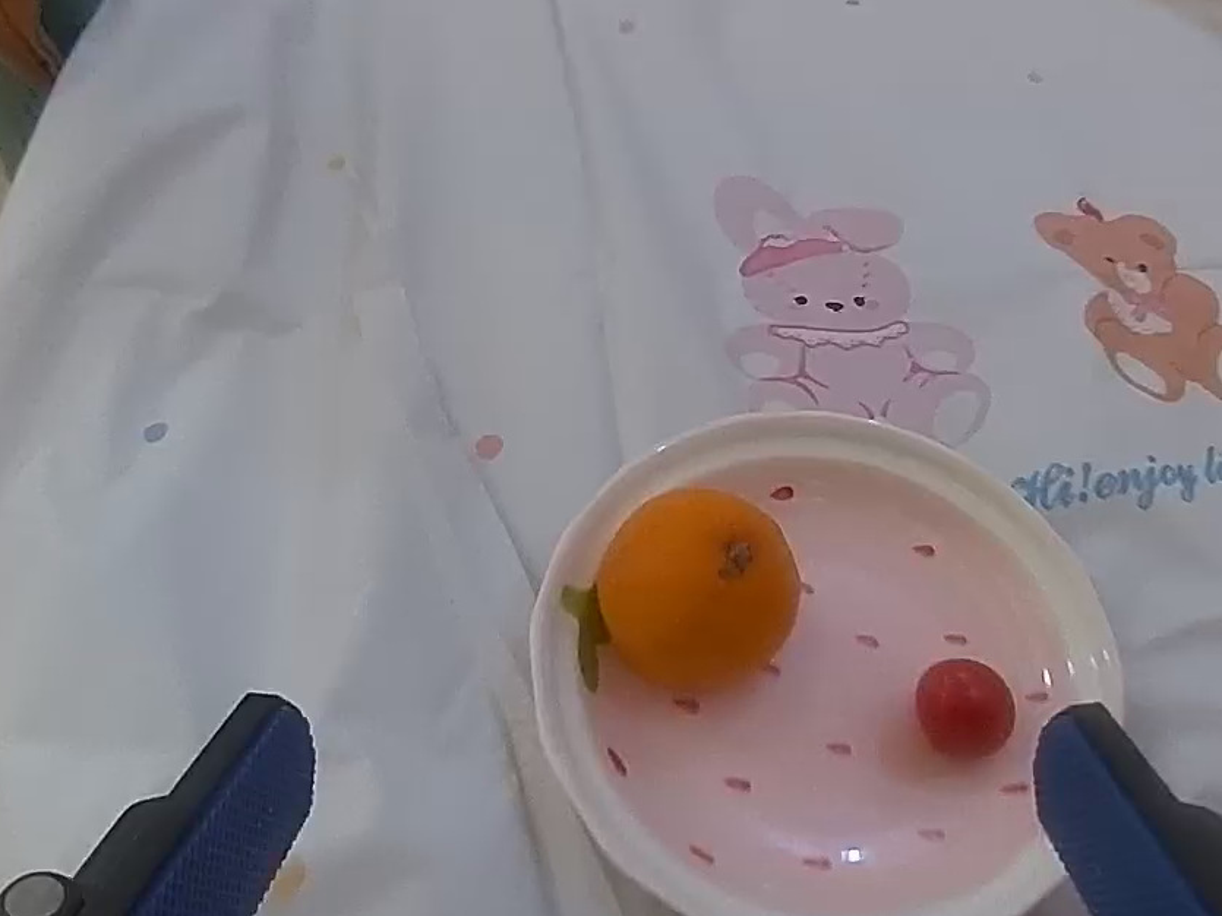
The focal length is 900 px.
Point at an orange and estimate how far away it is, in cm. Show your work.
Pixel: (695, 588)
Edges: (601, 622), (791, 553)
Size in pixels = sqrt((791 - 601)^2 + (622 - 553)^2) = 202 px
Real size ≈ 6.1 cm
Depth = focal length * real size / size in pixels = 900 * 6.1 / 202 = 27.2 cm
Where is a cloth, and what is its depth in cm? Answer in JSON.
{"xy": [521, 176], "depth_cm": 41.4}
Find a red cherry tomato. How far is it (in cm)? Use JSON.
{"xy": [965, 708], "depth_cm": 27.0}
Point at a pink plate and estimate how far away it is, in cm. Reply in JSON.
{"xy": [959, 877], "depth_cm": 24.7}
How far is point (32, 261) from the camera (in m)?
0.300
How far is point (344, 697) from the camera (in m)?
0.253
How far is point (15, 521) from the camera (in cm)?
27.1
